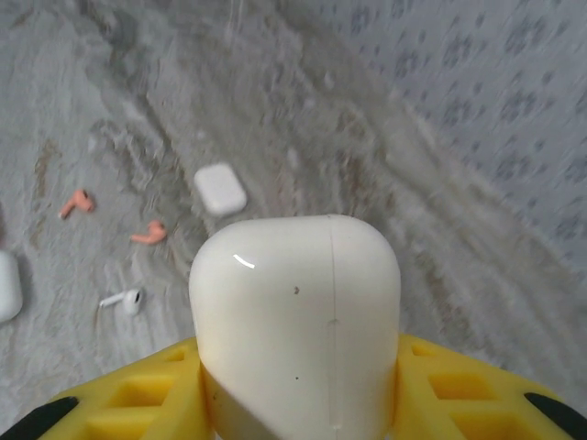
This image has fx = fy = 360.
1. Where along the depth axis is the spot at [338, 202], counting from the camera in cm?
Around 43.5 cm.
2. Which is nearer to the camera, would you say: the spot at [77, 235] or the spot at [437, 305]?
The spot at [77, 235].
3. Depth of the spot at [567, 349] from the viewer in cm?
Around 42.2 cm.
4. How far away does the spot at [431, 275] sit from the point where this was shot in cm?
Around 41.9 cm.
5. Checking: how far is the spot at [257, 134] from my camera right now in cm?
Around 45.3 cm.
